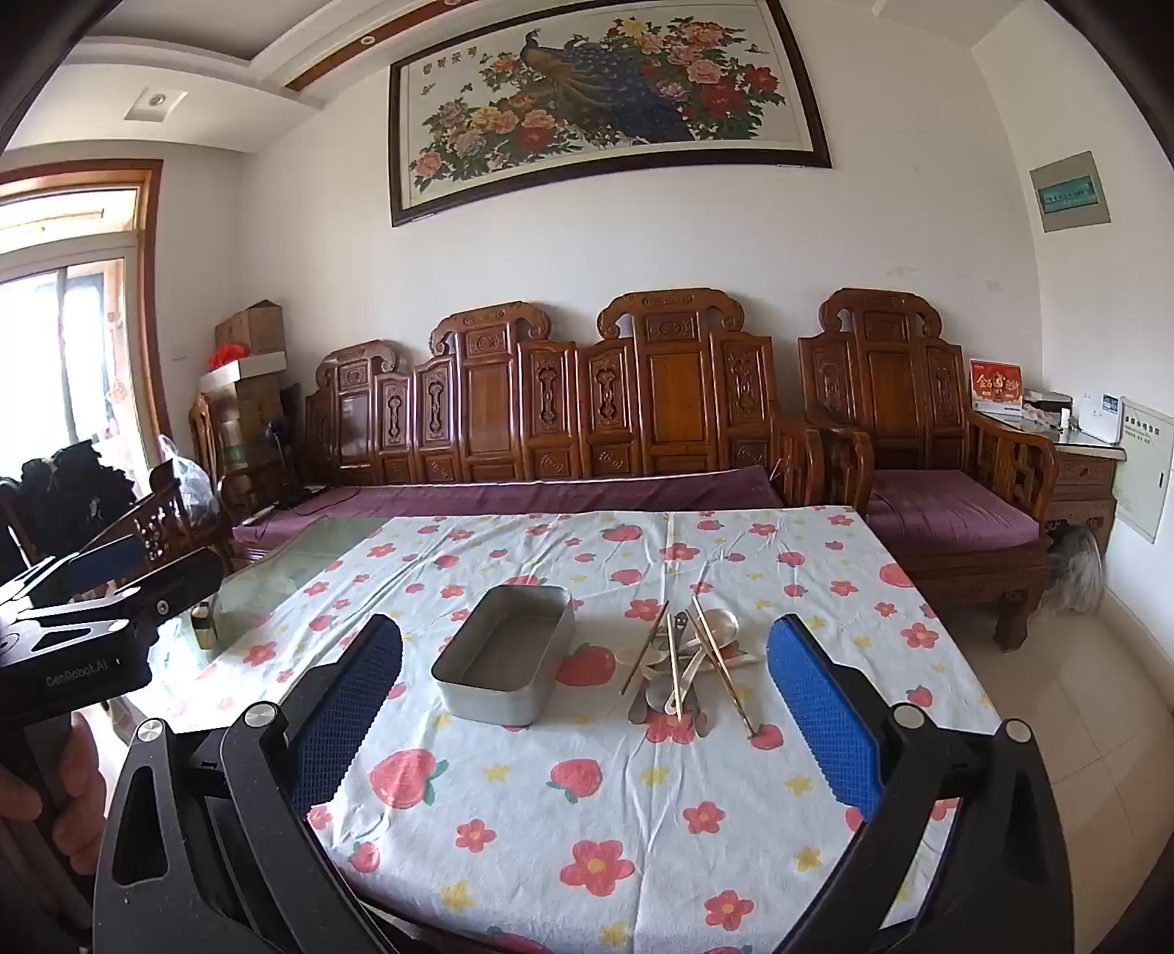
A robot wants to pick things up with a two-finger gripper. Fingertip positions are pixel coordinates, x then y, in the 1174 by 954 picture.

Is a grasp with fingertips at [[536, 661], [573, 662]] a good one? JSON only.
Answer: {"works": true}

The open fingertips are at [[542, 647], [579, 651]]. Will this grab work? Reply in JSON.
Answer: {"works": true}

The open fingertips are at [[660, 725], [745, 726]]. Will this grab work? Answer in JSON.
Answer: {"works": false, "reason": "off_balance"}

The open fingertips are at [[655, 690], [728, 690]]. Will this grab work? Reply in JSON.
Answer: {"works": false, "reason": "off_balance"}

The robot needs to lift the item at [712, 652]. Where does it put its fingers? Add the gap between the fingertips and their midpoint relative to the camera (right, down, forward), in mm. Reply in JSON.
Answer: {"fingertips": [[662, 664], [731, 663]], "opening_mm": 81, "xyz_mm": [131, 196, 490]}

